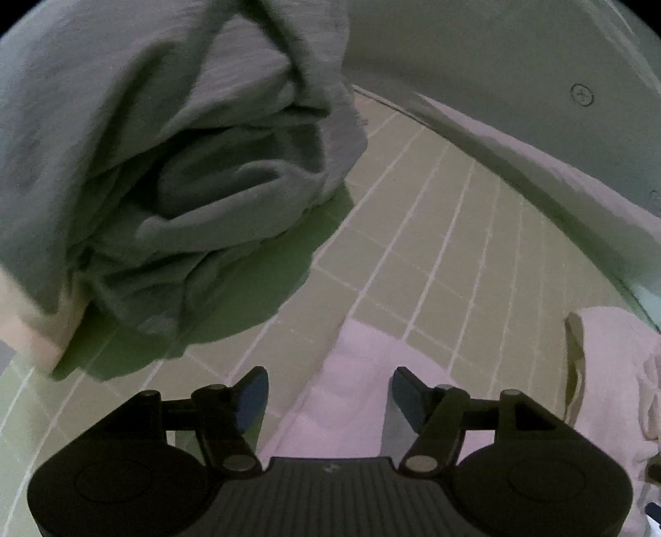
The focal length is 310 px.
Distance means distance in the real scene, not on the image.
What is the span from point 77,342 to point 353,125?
0.227 meters

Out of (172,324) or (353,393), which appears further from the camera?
(353,393)

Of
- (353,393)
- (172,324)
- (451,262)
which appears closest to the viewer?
(172,324)

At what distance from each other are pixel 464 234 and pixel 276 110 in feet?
0.695

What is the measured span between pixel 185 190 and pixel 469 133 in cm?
34.8

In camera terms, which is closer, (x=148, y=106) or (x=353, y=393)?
(x=148, y=106)

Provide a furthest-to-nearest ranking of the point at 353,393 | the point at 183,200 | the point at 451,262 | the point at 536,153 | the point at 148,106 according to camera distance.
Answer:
the point at 536,153 > the point at 451,262 > the point at 353,393 > the point at 183,200 > the point at 148,106

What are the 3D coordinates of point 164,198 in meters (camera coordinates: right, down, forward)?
(-0.064, -0.038, 0.104)

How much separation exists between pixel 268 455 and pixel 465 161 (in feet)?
1.193

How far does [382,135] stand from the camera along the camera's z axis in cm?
30.6

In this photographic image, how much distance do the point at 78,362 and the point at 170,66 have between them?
0.169 m

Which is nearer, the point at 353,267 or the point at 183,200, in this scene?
the point at 183,200

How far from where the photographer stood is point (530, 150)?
0.284m

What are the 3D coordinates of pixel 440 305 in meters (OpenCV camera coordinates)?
(0.080, 0.005, 0.217)

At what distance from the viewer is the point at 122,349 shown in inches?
6.03

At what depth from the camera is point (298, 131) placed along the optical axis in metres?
0.130

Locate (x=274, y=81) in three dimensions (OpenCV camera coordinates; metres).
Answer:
(-0.021, -0.080, 0.094)

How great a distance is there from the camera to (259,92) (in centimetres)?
9.3

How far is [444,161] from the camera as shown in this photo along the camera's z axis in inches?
12.24

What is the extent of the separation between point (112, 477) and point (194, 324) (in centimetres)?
13.2

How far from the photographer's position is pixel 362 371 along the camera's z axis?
0.181 metres

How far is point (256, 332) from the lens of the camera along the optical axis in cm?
17.8

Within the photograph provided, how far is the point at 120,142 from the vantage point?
0.073m
